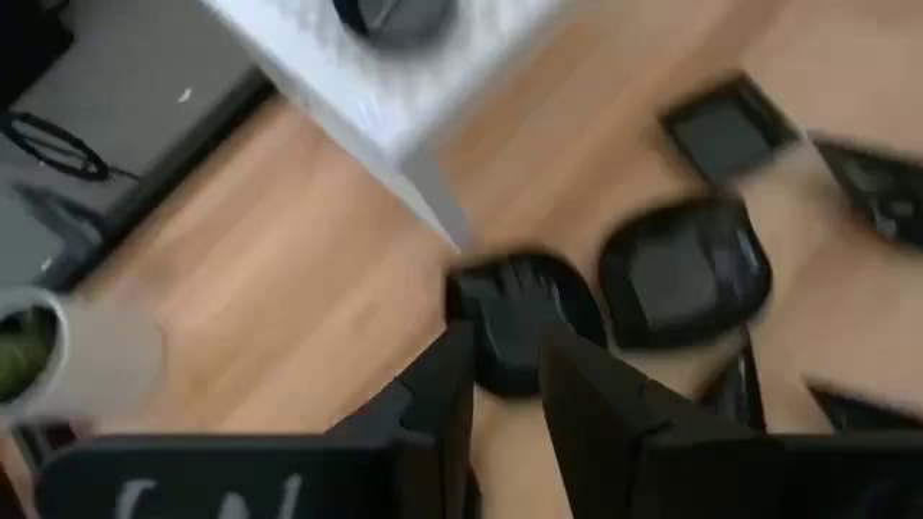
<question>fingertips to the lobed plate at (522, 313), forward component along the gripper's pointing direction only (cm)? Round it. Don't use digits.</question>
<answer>Fourteen centimetres</answer>
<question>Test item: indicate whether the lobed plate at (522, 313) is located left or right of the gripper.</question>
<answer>Right</answer>
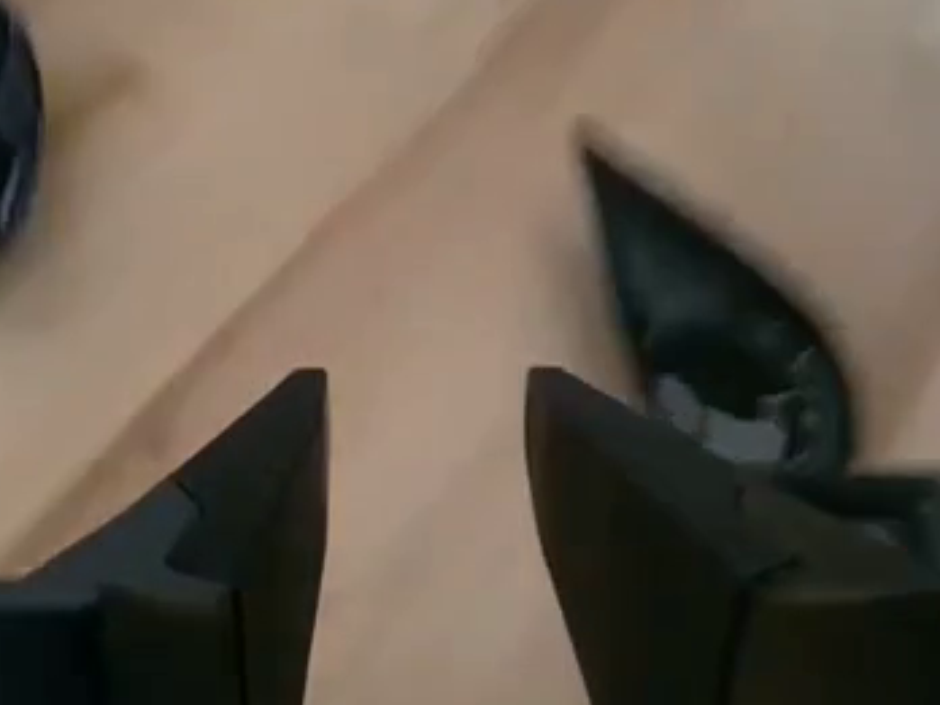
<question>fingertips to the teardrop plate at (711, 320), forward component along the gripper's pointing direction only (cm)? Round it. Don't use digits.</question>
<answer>Ten centimetres</answer>
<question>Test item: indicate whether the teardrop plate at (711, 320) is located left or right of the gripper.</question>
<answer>Right</answer>
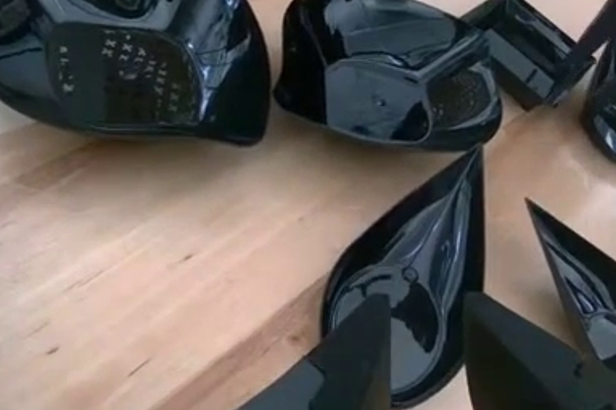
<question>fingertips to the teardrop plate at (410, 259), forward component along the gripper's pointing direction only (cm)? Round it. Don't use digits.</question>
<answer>Six centimetres</answer>
